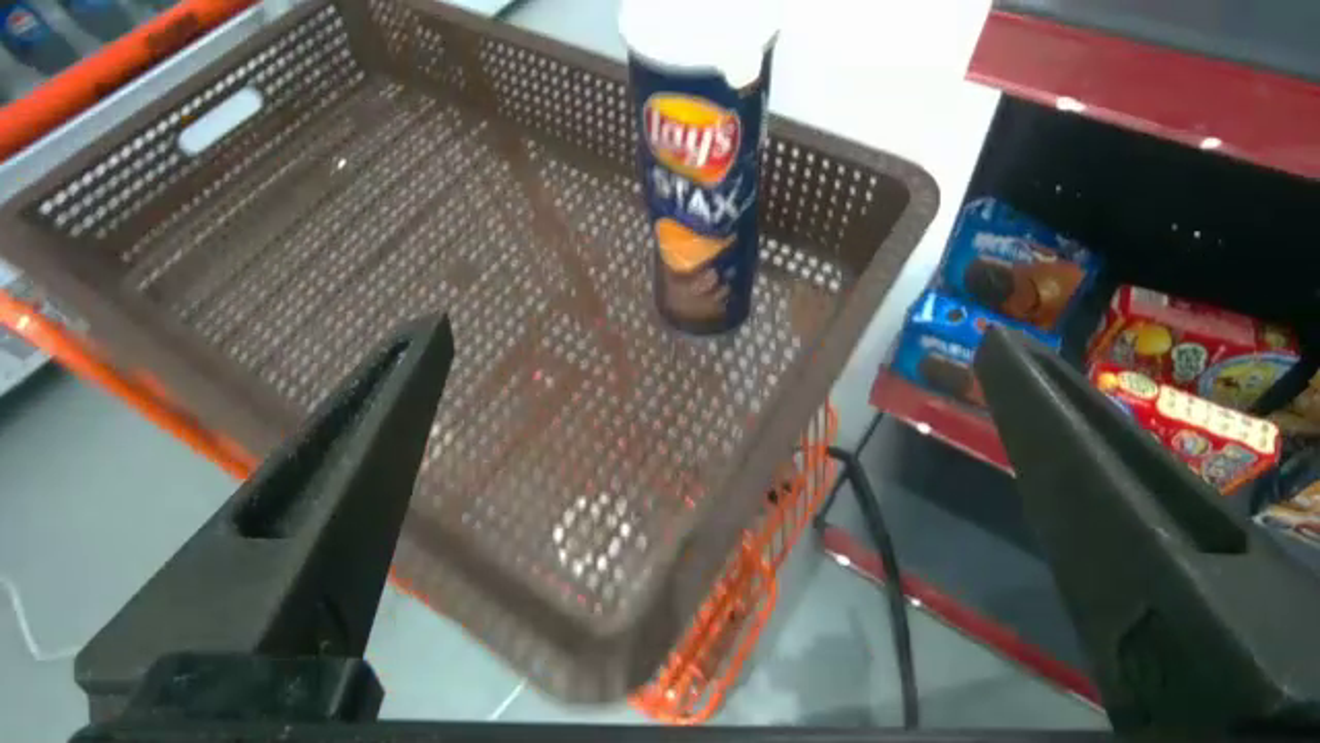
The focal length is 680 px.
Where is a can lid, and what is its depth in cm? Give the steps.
Pixel: (689, 34)
Opposite edges: (628, 44), (770, 44)
Size in pixels = 770 - 628 = 142 px
Physical size: about 5.7 cm
Distance from the camera = focal length * physical size / size in pixels = 680 * 5.7 / 142 = 27.3 cm
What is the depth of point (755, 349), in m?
0.429
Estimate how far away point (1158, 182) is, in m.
0.621
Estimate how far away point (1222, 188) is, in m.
0.592
